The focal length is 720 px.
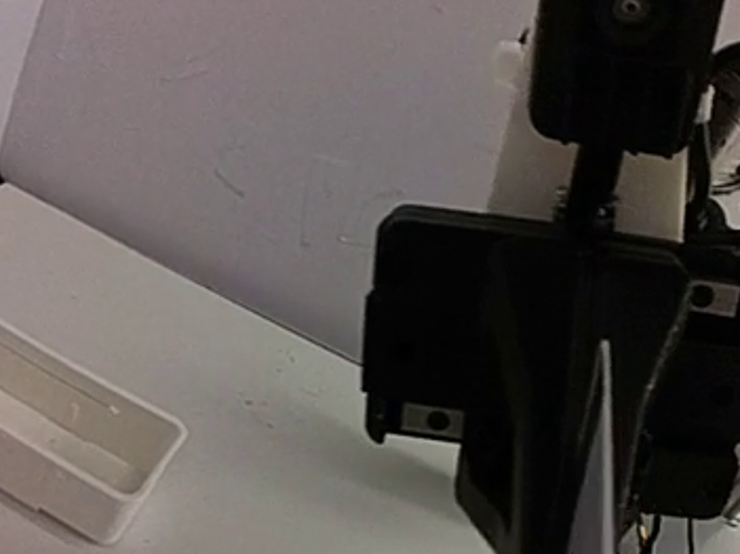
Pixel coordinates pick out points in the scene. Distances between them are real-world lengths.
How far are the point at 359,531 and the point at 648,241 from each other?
0.47 metres

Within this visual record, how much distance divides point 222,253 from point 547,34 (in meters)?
0.73

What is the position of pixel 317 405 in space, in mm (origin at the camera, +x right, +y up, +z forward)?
(-54, -129, 718)

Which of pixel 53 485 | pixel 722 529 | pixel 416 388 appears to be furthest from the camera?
pixel 722 529

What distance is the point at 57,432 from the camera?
1.715 feet

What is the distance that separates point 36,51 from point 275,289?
1.365ft

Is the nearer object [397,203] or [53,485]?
[53,485]

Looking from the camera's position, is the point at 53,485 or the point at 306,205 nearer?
the point at 53,485

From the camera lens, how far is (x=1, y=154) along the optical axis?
0.84 meters

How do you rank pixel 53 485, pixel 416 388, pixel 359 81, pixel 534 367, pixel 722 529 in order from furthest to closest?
pixel 722 529 → pixel 359 81 → pixel 53 485 → pixel 416 388 → pixel 534 367

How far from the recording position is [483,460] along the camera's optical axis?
6.15 inches

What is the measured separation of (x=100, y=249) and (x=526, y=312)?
730 millimetres

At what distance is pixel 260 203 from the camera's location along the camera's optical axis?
80.8 centimetres

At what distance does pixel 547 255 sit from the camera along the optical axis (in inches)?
6.08

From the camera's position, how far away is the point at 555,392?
123 millimetres

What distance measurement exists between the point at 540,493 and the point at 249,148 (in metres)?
0.72

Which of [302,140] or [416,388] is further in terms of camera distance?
[302,140]

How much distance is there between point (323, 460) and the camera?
25.40 inches

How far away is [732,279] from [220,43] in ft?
2.25

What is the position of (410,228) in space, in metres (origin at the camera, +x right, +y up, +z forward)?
(0.009, 0.011, 0.168)

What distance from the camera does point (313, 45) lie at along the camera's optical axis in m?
0.74

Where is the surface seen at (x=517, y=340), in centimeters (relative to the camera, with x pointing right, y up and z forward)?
(2.8, -1.2, 13.4)

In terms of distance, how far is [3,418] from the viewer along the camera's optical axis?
0.51m
